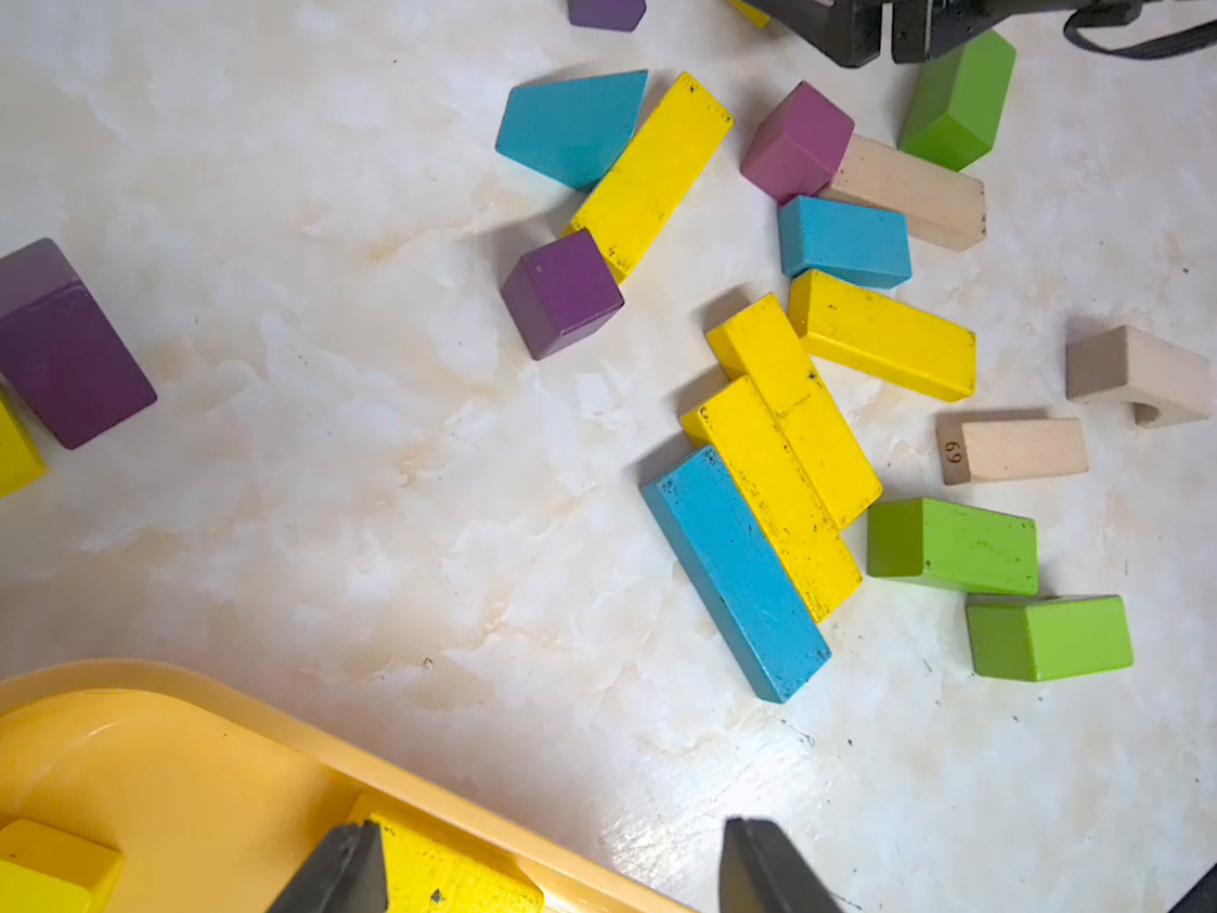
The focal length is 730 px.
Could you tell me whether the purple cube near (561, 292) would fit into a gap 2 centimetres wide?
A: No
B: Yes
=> A: No
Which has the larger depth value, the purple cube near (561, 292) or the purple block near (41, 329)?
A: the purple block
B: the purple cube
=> B: the purple cube
